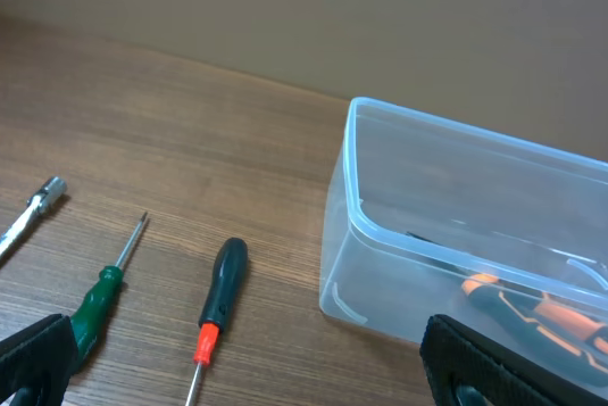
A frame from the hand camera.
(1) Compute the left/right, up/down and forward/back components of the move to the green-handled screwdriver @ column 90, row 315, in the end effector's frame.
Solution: 96 millimeters to the left; 86 millimeters down; 97 millimeters forward.
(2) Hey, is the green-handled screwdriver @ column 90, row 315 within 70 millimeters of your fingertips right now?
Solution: No.
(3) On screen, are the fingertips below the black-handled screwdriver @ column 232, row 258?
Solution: Yes.
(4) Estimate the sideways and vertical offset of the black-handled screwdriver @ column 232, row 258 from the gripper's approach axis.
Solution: 14 millimeters to the left; 83 millimeters down.
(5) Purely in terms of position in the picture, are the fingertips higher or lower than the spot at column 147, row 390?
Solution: Higher.
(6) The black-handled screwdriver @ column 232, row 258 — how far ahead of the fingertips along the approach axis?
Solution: 153 millimeters.
